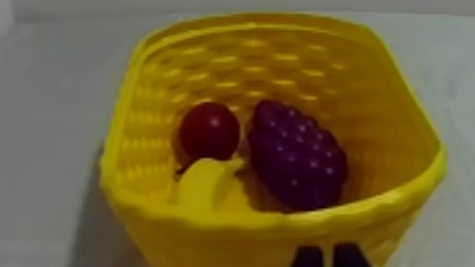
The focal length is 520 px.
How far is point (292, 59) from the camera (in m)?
0.424
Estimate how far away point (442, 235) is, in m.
0.362
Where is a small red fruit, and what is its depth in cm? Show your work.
Position in the image: (210, 131)
Edges: (179, 139), (238, 126)
Size in pixels = √((238 - 179)² + (139 - 126)²) = 60 px
Physical size ≈ 4.8 cm
Depth = focal length · physical size / size in pixels = 520 · 4.8 / 60 = 41.6 cm
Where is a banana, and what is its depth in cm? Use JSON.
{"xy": [210, 184], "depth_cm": 37.0}
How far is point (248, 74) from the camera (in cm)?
42.6
